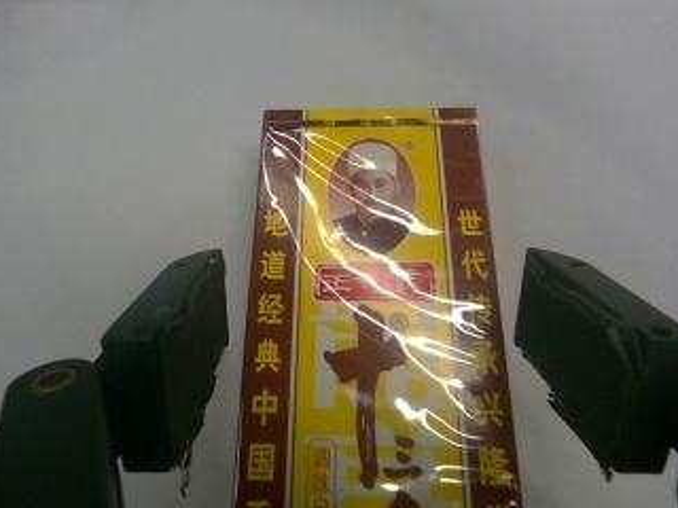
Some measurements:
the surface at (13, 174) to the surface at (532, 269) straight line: 16.0 cm
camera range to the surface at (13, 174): 15.0 cm
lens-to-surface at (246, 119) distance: 15.6 cm
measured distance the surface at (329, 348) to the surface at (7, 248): 11.1 cm
